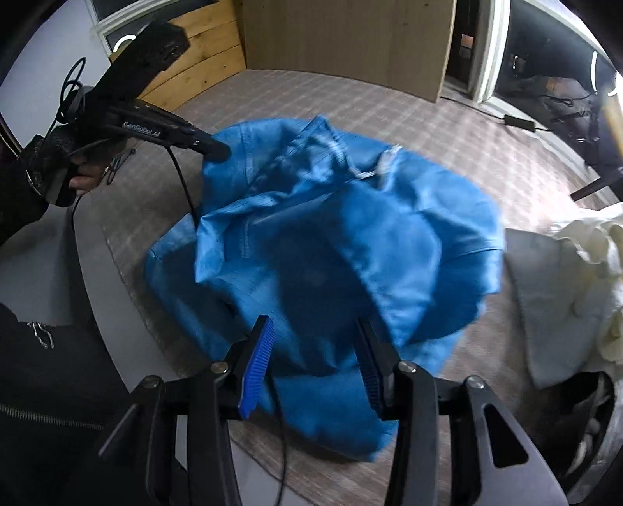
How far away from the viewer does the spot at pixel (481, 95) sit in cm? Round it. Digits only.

34

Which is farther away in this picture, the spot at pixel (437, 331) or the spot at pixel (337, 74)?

spot at pixel (337, 74)

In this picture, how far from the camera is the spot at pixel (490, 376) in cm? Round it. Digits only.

16

